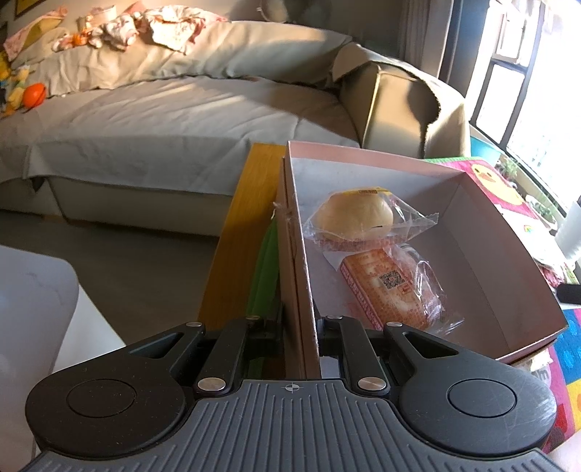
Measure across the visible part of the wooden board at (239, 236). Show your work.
Physical size ≈ 3.8 cm
Edges: (222, 231), (261, 242)
Size in the image = √((261 − 222)² + (242 − 231)²) = 41 px
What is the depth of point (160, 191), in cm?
71.9
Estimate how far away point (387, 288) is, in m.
0.170
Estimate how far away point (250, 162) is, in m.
0.341
